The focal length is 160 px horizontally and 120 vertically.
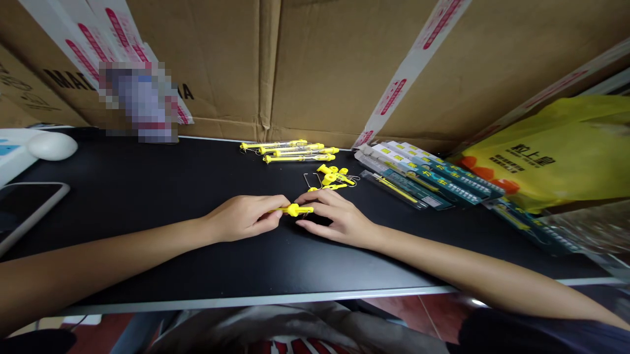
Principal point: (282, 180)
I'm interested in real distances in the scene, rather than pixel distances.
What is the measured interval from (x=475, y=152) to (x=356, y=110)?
0.326 m

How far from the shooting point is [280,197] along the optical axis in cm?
20.7

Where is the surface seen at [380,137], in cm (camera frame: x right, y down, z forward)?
(25.4, -14.7, 41.7)

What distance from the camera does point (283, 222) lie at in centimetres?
24.4

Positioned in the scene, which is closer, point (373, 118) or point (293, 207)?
point (293, 207)

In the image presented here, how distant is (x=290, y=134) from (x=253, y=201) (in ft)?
0.931

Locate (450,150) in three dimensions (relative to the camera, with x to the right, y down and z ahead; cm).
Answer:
(48.6, -11.7, 46.7)

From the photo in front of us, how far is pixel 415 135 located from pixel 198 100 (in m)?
0.524

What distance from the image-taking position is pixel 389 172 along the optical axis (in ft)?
1.192

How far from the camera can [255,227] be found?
0.197m

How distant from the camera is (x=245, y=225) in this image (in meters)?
0.195

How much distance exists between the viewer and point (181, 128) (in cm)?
37.8

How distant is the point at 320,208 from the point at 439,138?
46.4 cm

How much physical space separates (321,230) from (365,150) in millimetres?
285

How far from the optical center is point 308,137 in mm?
414

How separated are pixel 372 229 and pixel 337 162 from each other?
25.7 centimetres

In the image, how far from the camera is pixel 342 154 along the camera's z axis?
437mm

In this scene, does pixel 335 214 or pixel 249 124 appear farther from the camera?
pixel 249 124

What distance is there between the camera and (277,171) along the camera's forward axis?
34.5 centimetres

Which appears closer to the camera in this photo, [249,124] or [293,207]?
[293,207]

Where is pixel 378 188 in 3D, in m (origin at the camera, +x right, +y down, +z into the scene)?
(0.204, 0.021, 0.341)
